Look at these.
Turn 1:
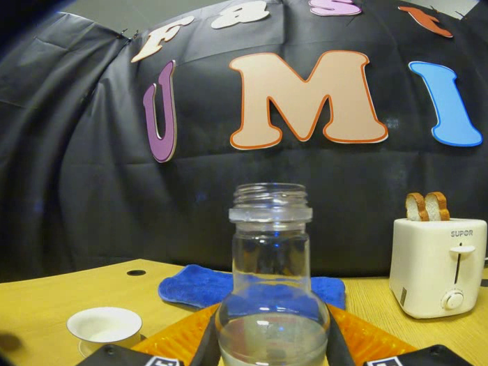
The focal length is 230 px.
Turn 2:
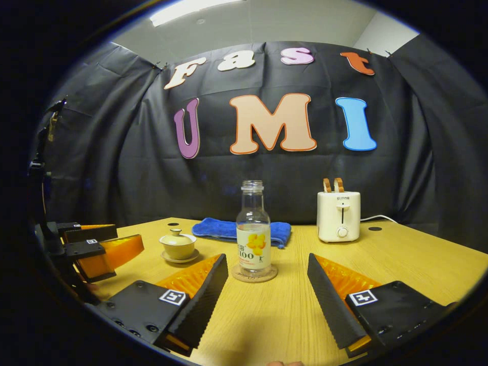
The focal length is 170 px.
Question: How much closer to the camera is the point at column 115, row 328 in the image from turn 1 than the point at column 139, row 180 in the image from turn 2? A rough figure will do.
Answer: 0.76 meters

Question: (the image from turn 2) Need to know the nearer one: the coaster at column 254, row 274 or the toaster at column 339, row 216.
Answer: the coaster

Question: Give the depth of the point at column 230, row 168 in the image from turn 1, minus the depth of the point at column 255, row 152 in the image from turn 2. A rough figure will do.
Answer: -0.13 meters

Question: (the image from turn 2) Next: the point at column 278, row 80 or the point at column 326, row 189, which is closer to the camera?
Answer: the point at column 326, row 189

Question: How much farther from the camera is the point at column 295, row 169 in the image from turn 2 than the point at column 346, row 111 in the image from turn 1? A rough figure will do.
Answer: 0.20 meters

